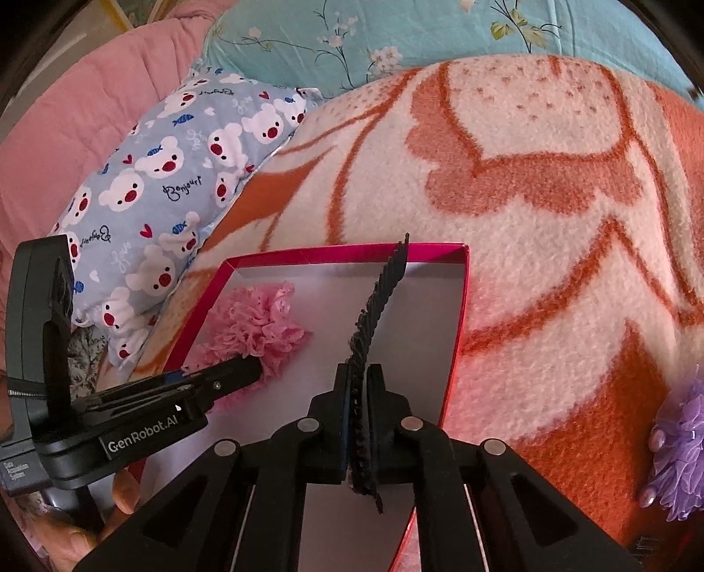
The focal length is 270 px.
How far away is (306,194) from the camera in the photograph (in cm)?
27.8

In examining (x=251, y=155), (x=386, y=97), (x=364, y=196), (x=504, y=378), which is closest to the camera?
(x=504, y=378)

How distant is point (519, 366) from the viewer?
0.365ft

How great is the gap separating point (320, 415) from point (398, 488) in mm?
55

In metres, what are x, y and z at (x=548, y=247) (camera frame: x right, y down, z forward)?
(0.115, -0.033, 0.132)

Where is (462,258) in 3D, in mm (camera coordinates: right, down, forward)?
(55, -23, 135)

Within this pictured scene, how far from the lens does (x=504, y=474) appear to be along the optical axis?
54mm

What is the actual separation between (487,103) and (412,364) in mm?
265

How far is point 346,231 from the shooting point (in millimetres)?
222

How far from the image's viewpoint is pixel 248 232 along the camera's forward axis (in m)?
0.30

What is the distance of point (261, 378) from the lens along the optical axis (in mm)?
161

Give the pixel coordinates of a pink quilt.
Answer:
(67, 115)

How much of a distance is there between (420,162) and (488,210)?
85 millimetres

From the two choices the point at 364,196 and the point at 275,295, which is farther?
the point at 364,196

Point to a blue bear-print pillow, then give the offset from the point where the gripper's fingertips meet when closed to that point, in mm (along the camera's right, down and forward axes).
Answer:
(167, 167), offset (-256, -218, 136)

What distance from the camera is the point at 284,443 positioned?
0.226 ft

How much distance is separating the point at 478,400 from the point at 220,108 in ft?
1.52

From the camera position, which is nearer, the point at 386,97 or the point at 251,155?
the point at 386,97

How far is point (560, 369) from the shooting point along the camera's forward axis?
100 millimetres
